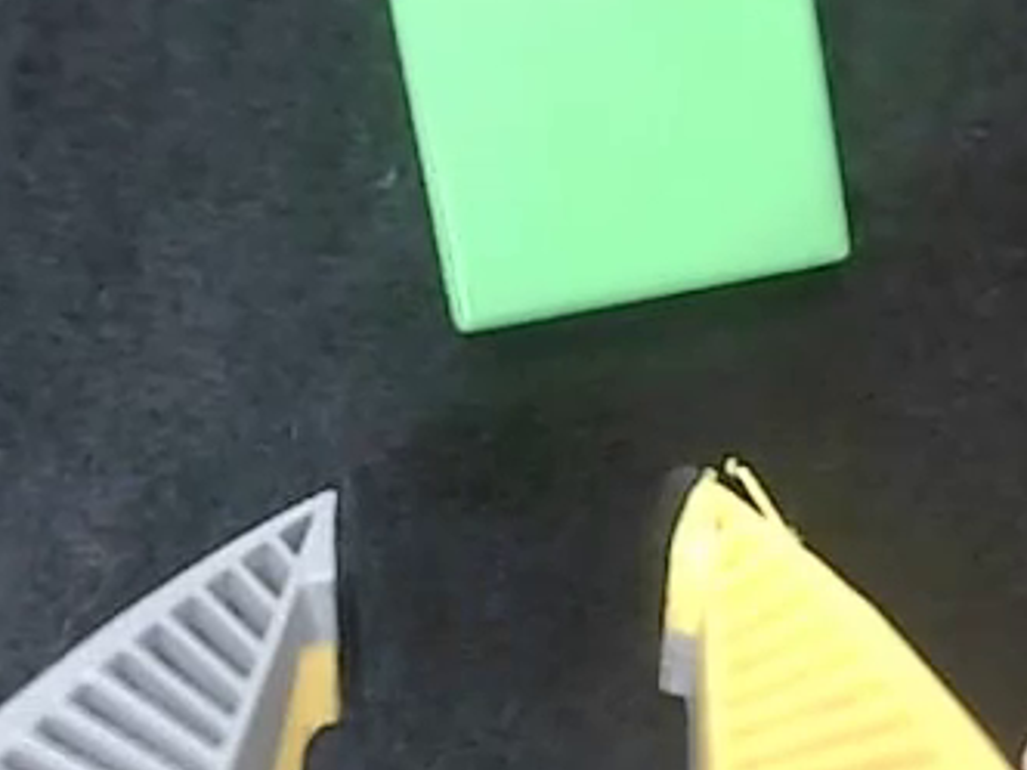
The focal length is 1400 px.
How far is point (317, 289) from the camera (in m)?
0.132
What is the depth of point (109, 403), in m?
0.135
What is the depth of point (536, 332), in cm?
13.3
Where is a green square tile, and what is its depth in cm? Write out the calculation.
Position in the image: (614, 88)
Opposite edges: (414, 130), (821, 52)
Size in pixels = √((821 − 414)² + (130 − 52)²) = 414 px
Actual size ≈ 3.5 cm
Distance from the camera = focal length × actual size / size in pixels = 1400 × 3.5 / 414 = 11.8 cm
